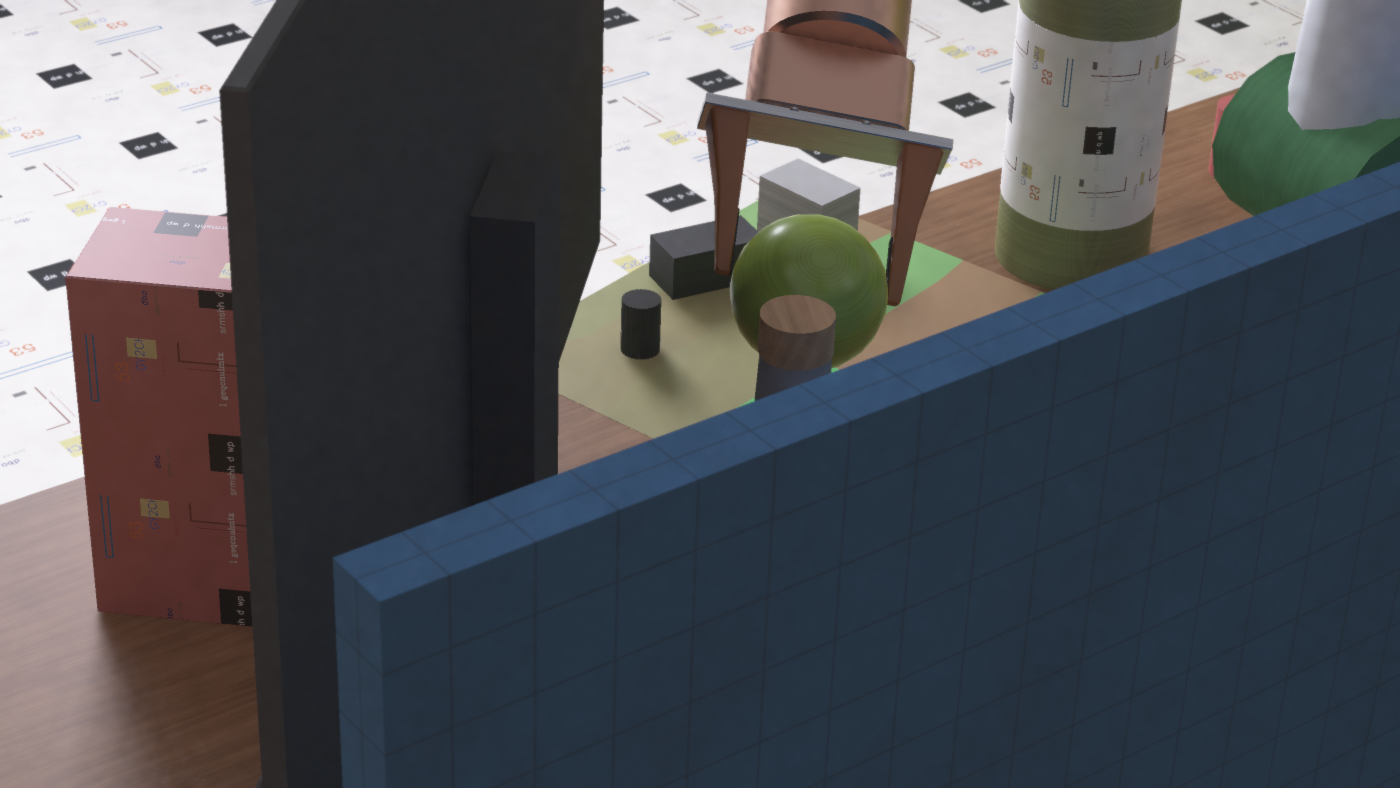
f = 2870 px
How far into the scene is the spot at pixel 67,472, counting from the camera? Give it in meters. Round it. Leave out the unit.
3.1
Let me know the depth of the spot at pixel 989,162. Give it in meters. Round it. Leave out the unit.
3.8
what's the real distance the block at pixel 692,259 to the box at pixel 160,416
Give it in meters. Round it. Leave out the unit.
0.4
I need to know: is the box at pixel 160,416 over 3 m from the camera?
Nope.
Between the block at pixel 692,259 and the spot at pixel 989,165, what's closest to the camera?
block at pixel 692,259
